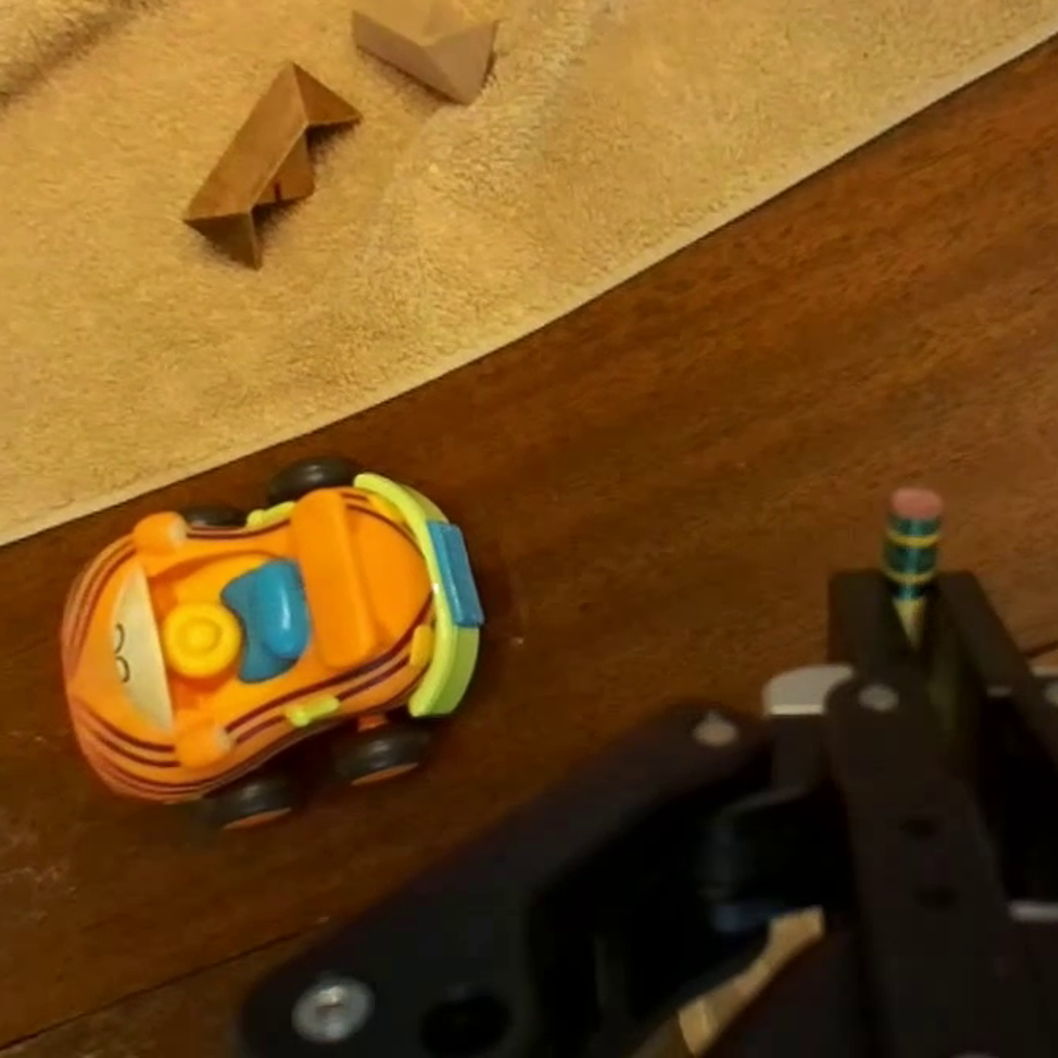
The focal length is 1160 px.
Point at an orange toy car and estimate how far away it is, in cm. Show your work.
Pixel: (269, 639)
Edge pixels: (72, 715), (471, 576)
Apparent size = sqrt((471 - 72)^2 + (715 - 576)^2) = 423 px
Real size: about 11.3 cm
Distance = focal length * real size / apparent size = 1160 * 11.3 / 423 = 31.0 cm
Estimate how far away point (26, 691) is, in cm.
38.8
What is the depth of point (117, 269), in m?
0.40
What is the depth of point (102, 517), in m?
0.39
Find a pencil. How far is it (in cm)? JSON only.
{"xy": [911, 547], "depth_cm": 16.4}
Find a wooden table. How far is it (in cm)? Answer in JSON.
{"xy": [665, 442], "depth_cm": 35.5}
